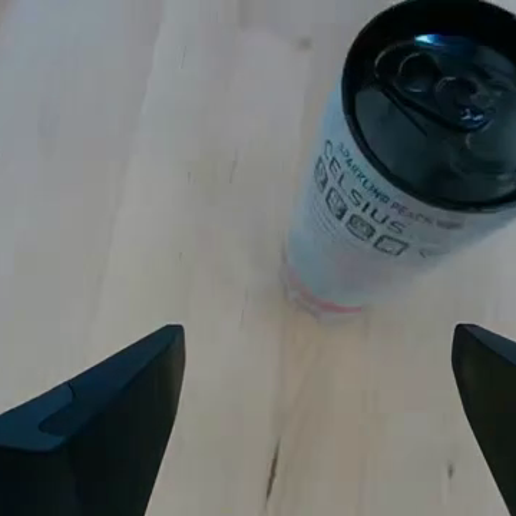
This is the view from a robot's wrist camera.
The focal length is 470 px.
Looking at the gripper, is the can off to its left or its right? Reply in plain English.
My answer: right.
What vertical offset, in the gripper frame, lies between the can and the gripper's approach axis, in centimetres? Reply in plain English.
Moving 4.4 cm up aligns it.
